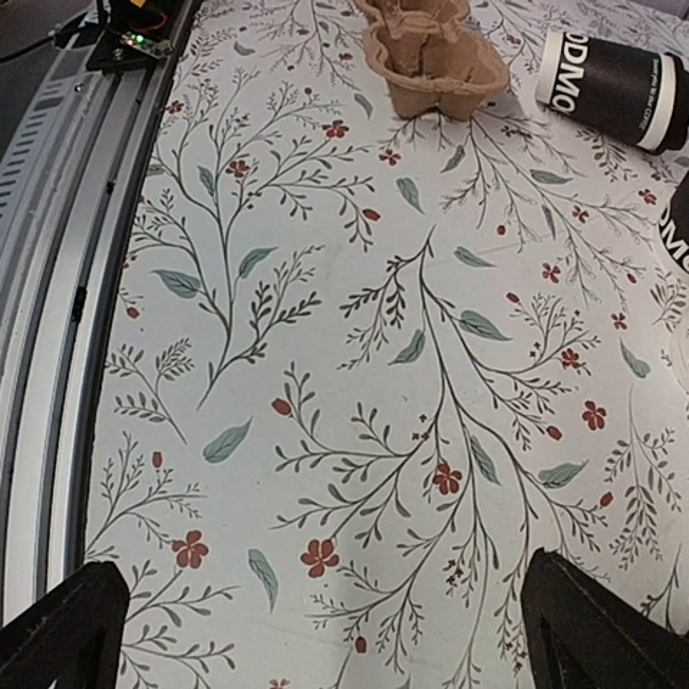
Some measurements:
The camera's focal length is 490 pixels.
### Advance the TCP 20 cm along its approach direction: would it remain short of the brown pulp cup carrier at [435, 65]?
yep

### Based on the hand-eye camera, up or down to aim at the brown pulp cup carrier at [435, 65]?
Nudge it up.

### The gripper needs to line up with the brown pulp cup carrier at [435, 65]; what side-to-side move does that take?
Something like 9.8 cm to the right.

